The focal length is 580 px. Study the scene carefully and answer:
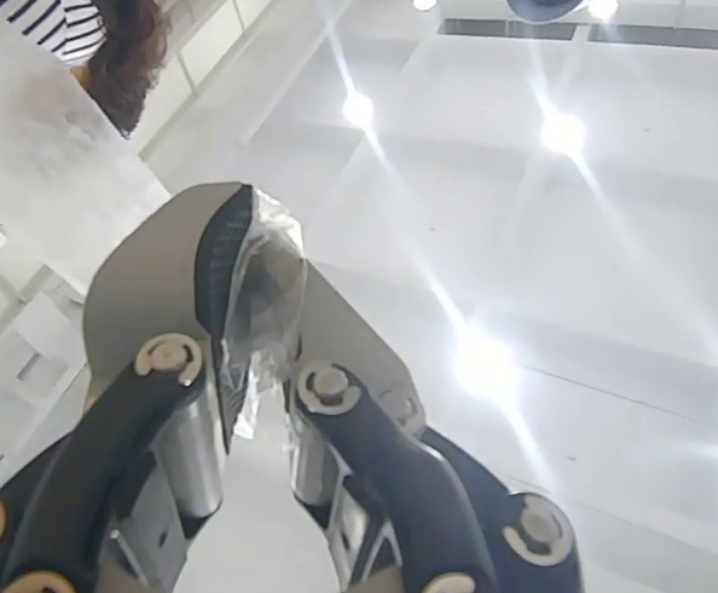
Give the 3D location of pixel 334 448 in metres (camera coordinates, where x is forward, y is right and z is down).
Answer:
(0.084, -0.003, 0.021)

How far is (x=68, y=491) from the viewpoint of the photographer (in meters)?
0.071

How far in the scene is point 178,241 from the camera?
11.0 centimetres

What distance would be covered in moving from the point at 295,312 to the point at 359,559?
0.142 feet

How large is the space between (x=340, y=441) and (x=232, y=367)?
37 mm

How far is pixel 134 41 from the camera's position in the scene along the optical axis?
74.7 cm

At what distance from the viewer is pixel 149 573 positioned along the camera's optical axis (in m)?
0.084

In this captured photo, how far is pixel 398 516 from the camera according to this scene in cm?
7.7

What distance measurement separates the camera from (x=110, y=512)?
0.072 metres

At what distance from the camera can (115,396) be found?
3.23 inches

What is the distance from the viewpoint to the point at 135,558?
80mm

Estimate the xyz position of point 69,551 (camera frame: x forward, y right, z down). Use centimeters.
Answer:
(6.6, -3.4, 3.0)

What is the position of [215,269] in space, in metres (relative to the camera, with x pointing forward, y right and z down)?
(0.108, -0.027, -0.005)

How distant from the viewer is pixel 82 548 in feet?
0.219
